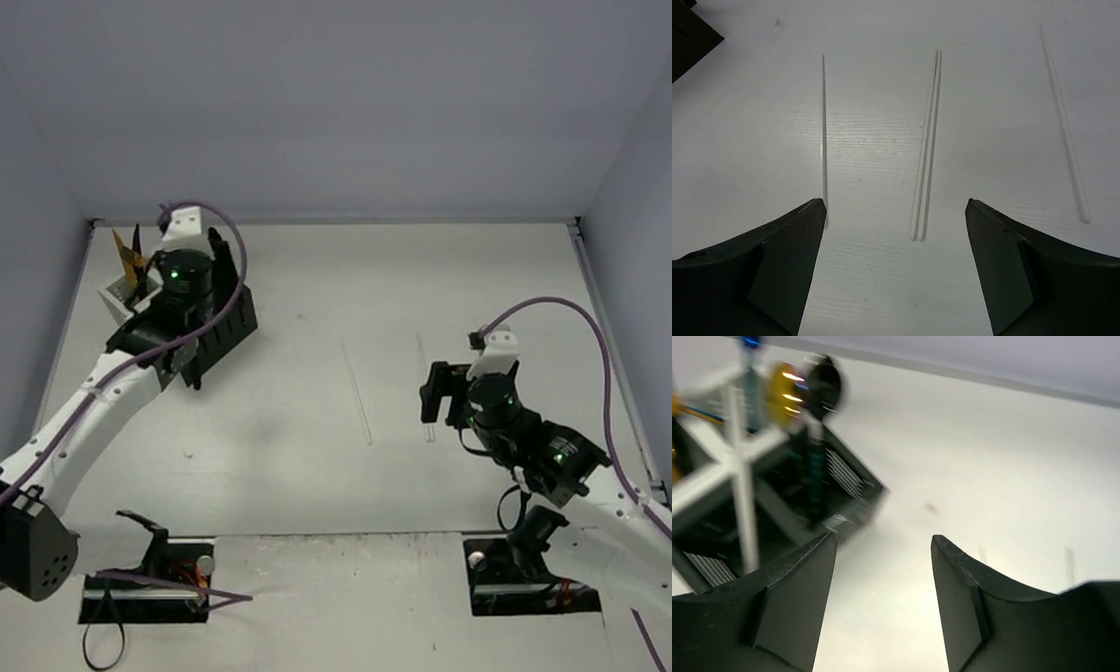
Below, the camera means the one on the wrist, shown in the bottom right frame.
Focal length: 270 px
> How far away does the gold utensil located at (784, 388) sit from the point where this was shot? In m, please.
0.216
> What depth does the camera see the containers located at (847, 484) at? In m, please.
0.302
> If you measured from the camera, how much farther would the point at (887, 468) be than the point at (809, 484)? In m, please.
0.141
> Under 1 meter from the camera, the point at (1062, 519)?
yes
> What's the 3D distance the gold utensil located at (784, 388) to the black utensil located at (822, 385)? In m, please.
0.030
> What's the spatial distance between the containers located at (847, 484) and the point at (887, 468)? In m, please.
0.139
